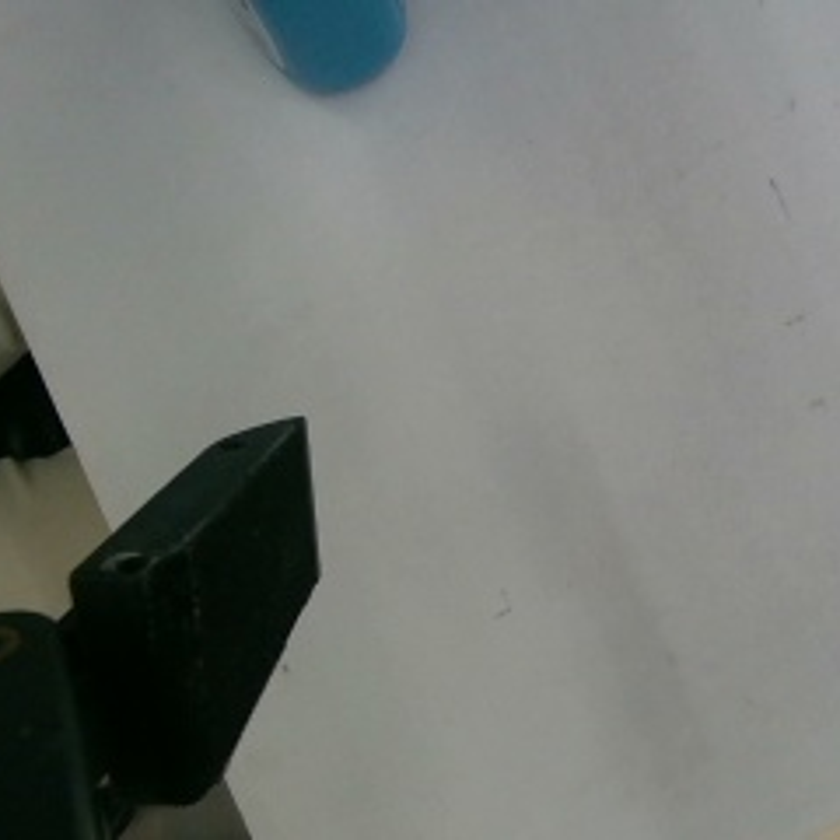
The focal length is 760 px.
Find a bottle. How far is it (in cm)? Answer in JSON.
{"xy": [327, 40], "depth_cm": 21.0}
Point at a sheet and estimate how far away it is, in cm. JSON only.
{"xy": [624, 316], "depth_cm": 24.0}
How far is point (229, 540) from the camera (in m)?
0.08
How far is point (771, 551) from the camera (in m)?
0.23
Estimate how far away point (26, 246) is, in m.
0.24
